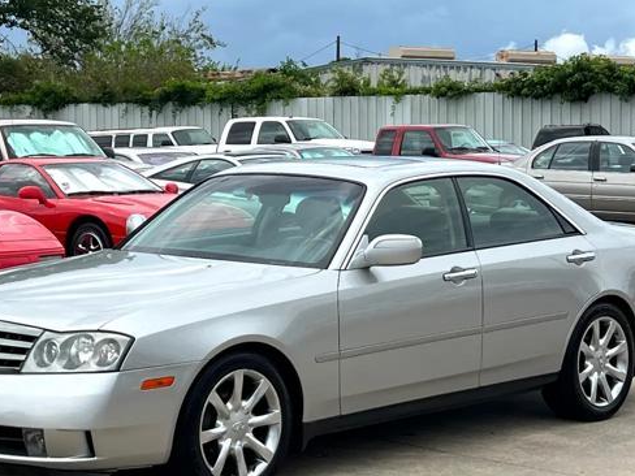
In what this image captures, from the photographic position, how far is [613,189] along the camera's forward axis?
68.9ft

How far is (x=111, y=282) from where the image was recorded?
20.6 ft

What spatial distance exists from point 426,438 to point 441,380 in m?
0.59

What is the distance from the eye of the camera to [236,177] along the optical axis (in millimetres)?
7529

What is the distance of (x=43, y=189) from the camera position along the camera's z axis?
15980mm

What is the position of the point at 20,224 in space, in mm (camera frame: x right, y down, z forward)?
(-2857, -132, 13101)

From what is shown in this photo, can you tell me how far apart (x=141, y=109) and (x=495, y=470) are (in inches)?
1343

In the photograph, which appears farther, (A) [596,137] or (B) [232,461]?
(A) [596,137]

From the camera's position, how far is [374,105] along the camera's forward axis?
36.2 meters

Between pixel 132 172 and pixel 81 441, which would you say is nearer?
pixel 81 441

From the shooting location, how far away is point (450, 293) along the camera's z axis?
6.98 metres

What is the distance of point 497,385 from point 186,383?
216cm

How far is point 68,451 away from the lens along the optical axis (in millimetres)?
5588

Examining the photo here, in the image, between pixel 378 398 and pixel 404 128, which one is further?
pixel 404 128

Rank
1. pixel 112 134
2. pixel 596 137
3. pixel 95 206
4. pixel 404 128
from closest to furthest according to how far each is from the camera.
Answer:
1. pixel 95 206
2. pixel 596 137
3. pixel 404 128
4. pixel 112 134

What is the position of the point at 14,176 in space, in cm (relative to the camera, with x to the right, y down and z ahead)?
(-365, -75, 1646)

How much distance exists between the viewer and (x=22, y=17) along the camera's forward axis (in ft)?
162

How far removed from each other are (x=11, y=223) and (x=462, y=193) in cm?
679

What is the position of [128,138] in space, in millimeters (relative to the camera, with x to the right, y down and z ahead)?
(-4479, -2356, 32328)

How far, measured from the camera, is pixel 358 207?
6.88 m

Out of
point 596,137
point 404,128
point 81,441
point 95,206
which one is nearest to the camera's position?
point 81,441

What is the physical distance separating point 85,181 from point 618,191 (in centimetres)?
878

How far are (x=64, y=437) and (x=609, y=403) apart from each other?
3.60 meters
